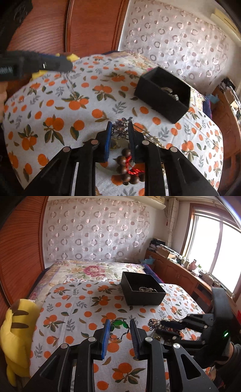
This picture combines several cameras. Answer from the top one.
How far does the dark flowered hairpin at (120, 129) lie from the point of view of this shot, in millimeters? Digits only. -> 118
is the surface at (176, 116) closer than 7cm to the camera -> no
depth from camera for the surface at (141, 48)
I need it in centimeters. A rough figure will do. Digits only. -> 179
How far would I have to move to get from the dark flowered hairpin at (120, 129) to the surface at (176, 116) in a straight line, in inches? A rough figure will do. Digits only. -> 5
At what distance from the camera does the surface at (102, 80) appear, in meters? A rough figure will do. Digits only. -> 0.25
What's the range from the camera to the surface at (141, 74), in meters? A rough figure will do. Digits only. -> 0.32
